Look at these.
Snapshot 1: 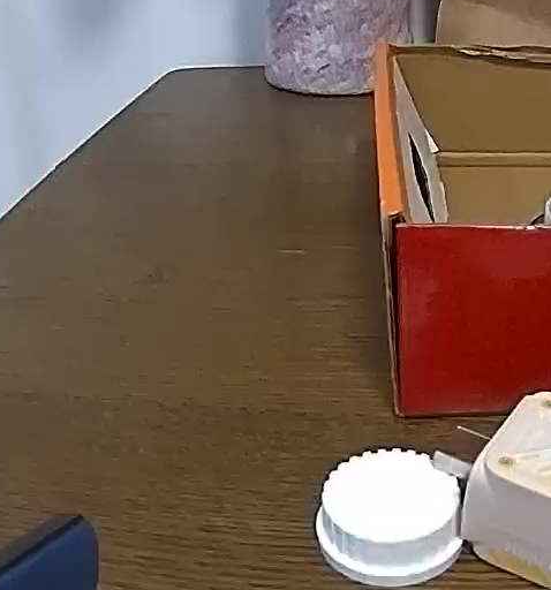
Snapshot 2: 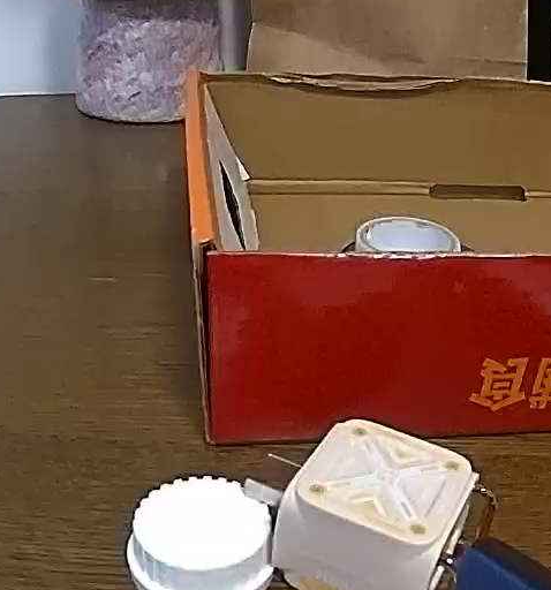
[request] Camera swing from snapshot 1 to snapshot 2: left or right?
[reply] right
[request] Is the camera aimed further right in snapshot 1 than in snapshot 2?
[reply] no
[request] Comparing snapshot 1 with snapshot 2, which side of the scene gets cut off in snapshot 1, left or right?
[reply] right
